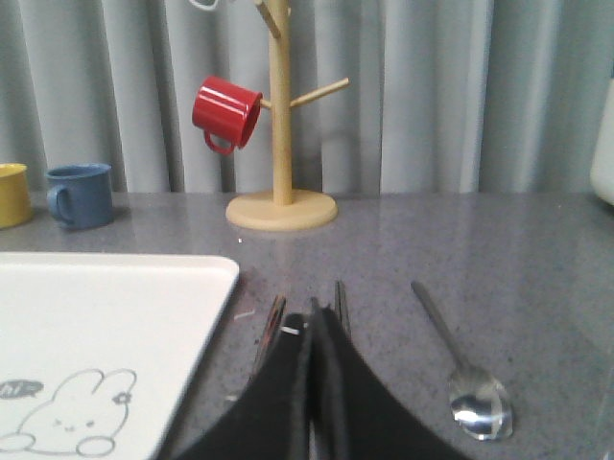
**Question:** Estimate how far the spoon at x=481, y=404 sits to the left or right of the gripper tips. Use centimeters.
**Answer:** 10.1 to the right

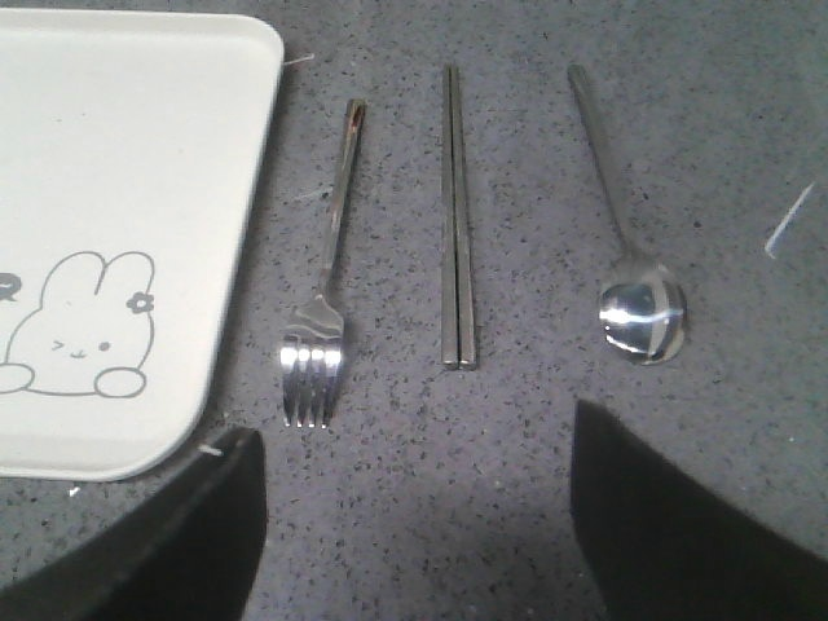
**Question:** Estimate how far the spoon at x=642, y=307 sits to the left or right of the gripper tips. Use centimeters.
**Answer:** 9.7 to the right

